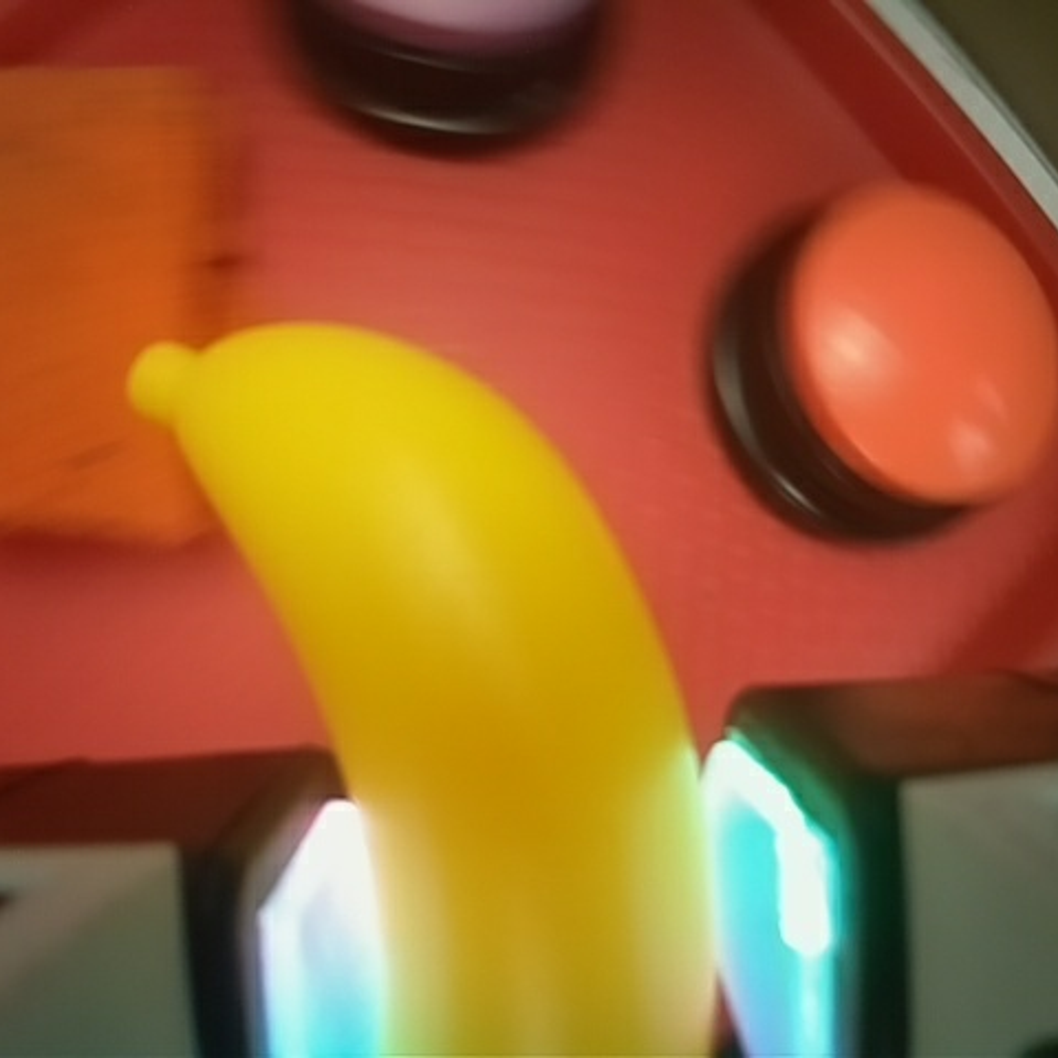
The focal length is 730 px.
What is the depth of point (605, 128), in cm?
18.4
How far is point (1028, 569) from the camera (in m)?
0.198
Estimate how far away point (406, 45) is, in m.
0.153
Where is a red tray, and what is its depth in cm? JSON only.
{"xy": [560, 263], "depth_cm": 18.1}
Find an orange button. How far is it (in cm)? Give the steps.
Pixel: (922, 336)
Endpoints: (917, 189), (930, 502)
Apparent size = √((930 − 917)² + (502 − 189)²) = 313 px
Physical size ≈ 7.1 cm
Distance from the camera = focal length × physical size / apparent size = 730 × 7.1 / 313 = 16.6 cm
